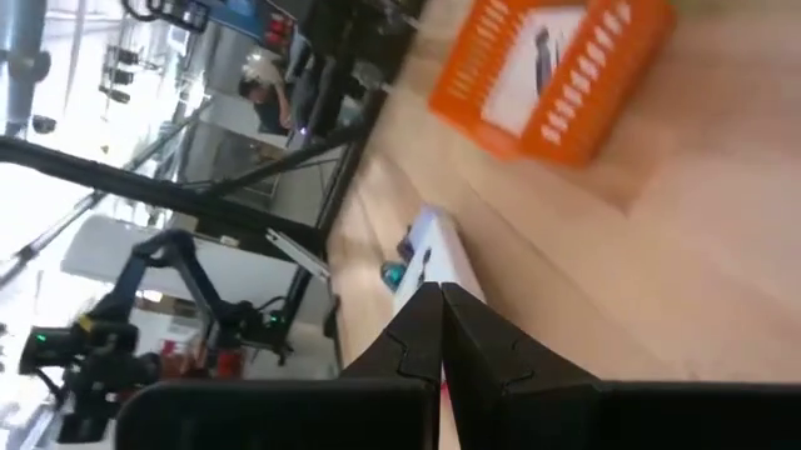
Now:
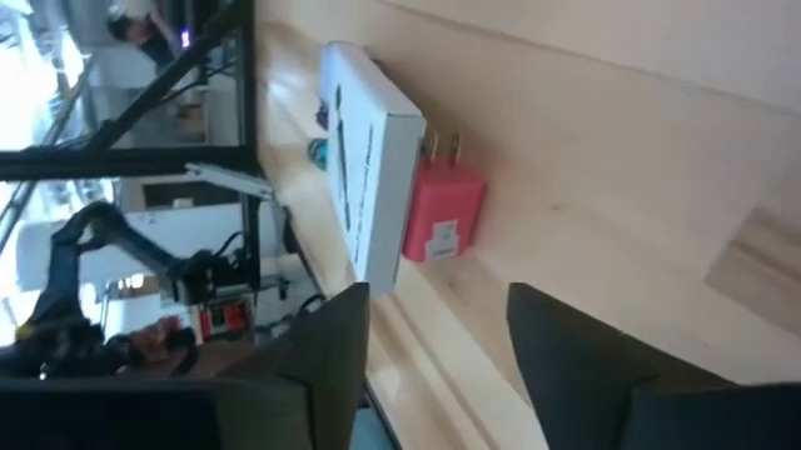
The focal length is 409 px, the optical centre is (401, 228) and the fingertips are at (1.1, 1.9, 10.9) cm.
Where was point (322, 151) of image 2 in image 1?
[392, 273]
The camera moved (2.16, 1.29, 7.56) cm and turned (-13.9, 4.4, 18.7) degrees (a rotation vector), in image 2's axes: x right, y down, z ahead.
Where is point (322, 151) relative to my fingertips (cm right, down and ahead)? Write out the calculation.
In image 1: (392, 273)
Lens distortion: small
Corrected for the turn = (392, 273) rotated by (13.9, -4.4, -18.7) degrees = (360, 181)
Disparity in x = 360 - 322 = 38 px
Pixels from centre = 360 - 401 = -41 px
Depth = (focal length · move right - pixels from centre · move ahead) / disparity = (409 · 2.16 - (-41) · 7.56) / 38 = (883.44 - (-309.96)) / 38 = 1193.4 / 38 = 31.4 cm
Right of the camera = (x - centre x) · depth / focal length = (322 - 401) · 31.4 / 409 = -6.1 cm
Down from the camera = (y - centre y) · depth / focal length = (151 - 228) · 31.4 / 409 = -5.9 cm
From the fingertips = (right, down, depth) - fingertips = (-6.1, -5.9, 31.4) - (1.1, 1.9, 10.9) = (-7.2, -7.8, 20.5) cm
Between the fingers? no
